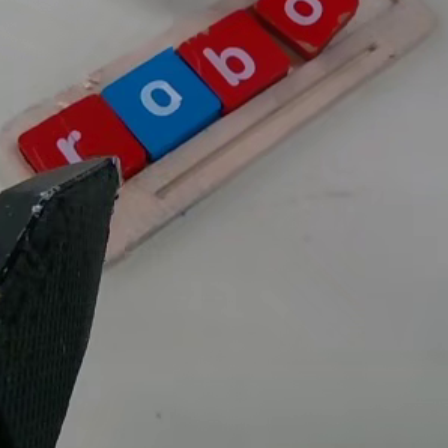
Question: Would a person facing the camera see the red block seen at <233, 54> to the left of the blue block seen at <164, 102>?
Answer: yes

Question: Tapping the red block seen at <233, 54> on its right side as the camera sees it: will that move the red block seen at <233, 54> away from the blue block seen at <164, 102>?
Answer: no

